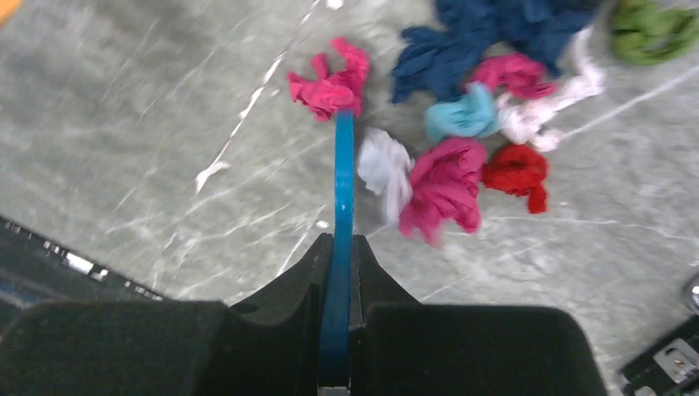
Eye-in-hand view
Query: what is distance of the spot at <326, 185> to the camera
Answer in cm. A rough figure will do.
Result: Roughly 25 centimeters.
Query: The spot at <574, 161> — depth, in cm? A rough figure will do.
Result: Roughly 24 centimeters.
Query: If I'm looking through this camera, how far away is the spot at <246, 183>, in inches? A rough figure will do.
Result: Roughly 10 inches.
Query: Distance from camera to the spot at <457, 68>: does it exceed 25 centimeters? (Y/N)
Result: N.
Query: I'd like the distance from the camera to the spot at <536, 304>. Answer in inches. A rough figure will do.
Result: Roughly 12 inches.
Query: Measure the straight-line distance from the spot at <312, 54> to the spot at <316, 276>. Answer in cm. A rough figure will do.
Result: Roughly 15 centimeters.
